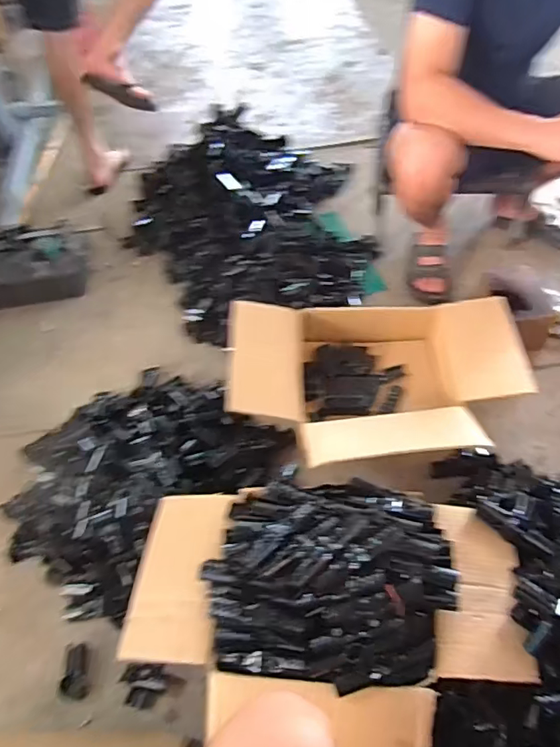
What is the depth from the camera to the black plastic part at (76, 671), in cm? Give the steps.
Opposite edges: (82, 642), (72, 701)
Actual span parallel to the image plane ≈ 9.5 cm
Span in the image = √((82 - 72)² + (701 - 642)²) = 60 px
Focal length ≈ 520 px
Depth = focal length · actual span / span in the image = 520 · 9.5 / 60 = 82.3 cm
